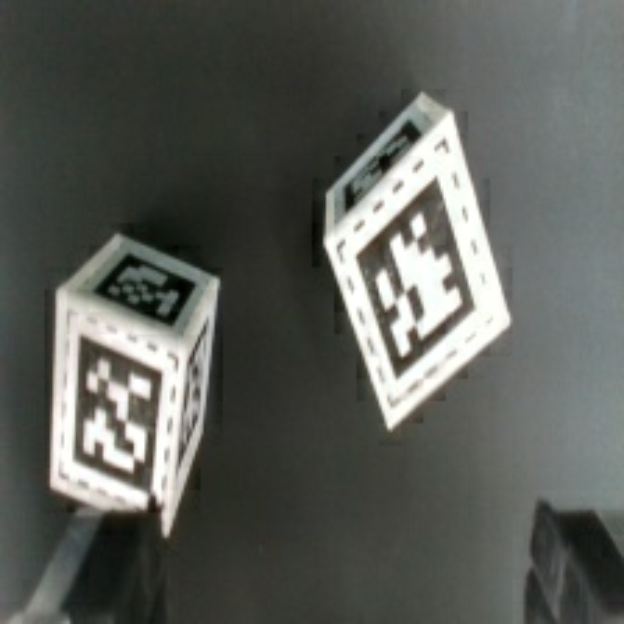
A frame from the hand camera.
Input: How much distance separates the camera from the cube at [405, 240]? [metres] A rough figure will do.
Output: around 0.10 metres
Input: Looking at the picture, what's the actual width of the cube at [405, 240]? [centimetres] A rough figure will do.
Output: around 3 centimetres
